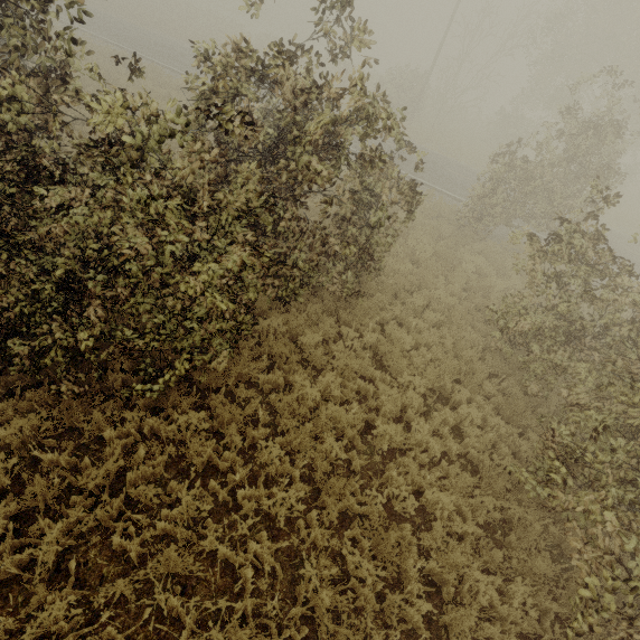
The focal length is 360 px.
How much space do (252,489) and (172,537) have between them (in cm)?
117

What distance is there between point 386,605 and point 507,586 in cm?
175

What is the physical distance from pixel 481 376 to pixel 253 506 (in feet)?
18.0

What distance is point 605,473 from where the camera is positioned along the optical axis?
5075 millimetres

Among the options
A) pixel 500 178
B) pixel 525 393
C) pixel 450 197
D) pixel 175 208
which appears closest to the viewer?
pixel 175 208

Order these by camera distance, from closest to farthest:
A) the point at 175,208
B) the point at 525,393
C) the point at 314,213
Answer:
the point at 175,208, the point at 525,393, the point at 314,213

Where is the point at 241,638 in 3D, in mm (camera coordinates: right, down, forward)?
(-856, 3449, 3871)

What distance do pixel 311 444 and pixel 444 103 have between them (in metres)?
31.1

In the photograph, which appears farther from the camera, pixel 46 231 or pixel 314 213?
pixel 314 213

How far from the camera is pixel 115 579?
433 centimetres

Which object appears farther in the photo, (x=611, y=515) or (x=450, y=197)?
(x=450, y=197)

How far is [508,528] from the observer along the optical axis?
616cm

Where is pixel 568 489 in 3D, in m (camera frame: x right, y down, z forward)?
(3.75, 2.56, 5.44)

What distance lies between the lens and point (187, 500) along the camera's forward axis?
202 inches

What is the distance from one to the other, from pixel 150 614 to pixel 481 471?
17.5 ft

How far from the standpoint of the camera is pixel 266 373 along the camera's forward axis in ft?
23.7

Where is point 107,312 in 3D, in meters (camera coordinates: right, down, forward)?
(-3.24, -0.11, 5.43)

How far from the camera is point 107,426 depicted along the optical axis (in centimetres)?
527

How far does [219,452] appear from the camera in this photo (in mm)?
5734

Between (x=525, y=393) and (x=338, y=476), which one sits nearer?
(x=338, y=476)

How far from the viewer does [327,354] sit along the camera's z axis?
8.07 metres

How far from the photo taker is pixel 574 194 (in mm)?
14067
